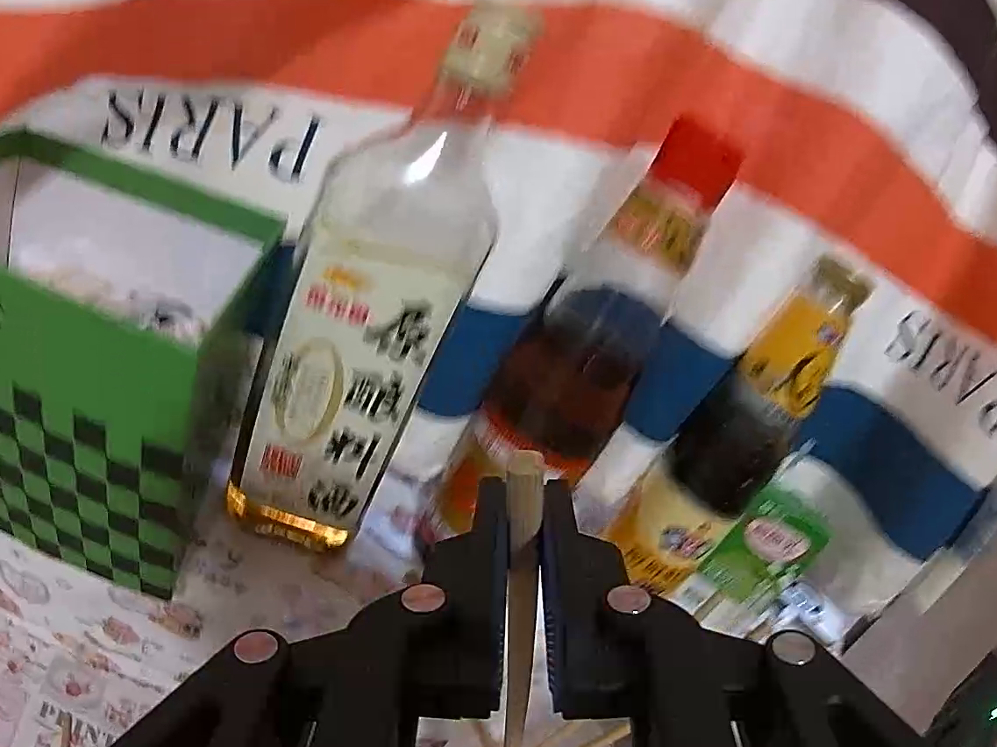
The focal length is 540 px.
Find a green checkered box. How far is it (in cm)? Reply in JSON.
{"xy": [73, 424], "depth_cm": 12.6}
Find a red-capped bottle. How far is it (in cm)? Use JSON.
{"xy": [560, 392], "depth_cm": 23.2}
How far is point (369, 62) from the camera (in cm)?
22.4
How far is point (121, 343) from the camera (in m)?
0.119
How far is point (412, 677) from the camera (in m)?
0.066
